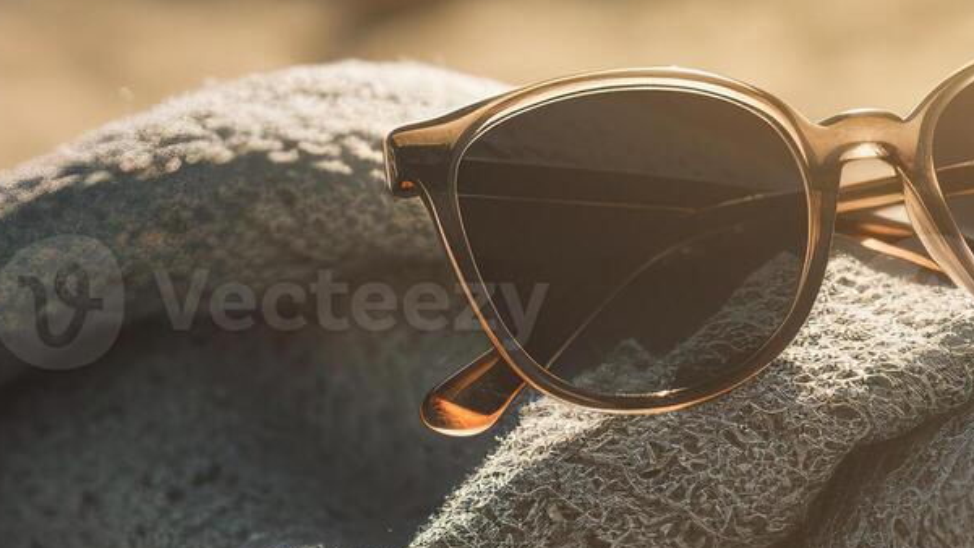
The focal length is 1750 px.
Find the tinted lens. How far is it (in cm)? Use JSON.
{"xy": [636, 235], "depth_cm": 27.5}
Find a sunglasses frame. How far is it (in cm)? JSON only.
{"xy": [824, 203], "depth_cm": 27.6}
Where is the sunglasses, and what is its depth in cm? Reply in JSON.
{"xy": [757, 205], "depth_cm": 27.7}
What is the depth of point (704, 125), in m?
0.276
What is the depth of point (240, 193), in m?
0.286
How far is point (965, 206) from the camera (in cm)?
27.8
